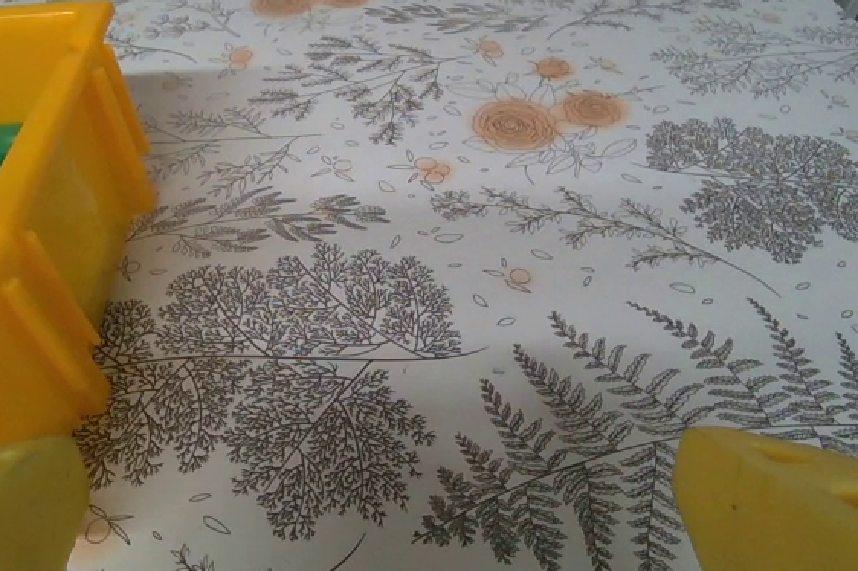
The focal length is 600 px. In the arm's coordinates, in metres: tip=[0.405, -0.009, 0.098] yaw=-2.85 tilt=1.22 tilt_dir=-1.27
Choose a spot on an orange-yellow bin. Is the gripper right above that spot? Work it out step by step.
Orange-yellow bin: at (34, 310)
Going straight down, the gripper lands: below the image
Error right in the image ~ -0.083 m
Error up in the image ~ 0.048 m
Image right, in the arm's axes = (cos(yaw), sin(yaw)) = (cos(-2.85), sin(-2.85)) = (-0.958, -0.287)
Image up, in the arm's axes = (-sin(yaw), cos(yaw)) = (0.287, -0.958)
Move = error right * image right + error up * image up = -0.083 * (-0.958, -0.287) + 0.048 * (0.287, -0.958) = (0.093, -0.022) m
New position = tip + move = (0.405, -0.009) + (0.093, -0.022) = (0.498, -0.031) m
Length of the move = sqrt(0.093**2 + (-0.022)**2) = 0.096 m
Lined up (within 0.02 m)? 0.096 >= 0.02, so no
